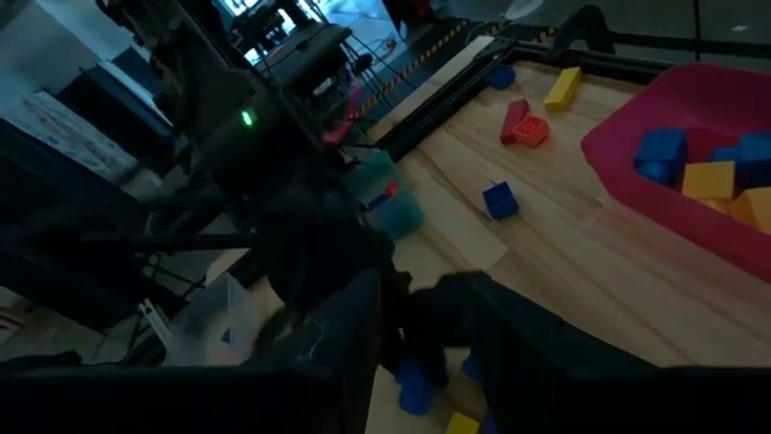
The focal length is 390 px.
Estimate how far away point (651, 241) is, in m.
0.34
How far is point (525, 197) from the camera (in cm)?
45.2
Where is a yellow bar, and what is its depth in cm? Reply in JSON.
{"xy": [569, 78], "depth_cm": 52.3}
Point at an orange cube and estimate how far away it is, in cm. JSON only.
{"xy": [531, 132], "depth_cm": 48.9}
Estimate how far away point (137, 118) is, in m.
3.92
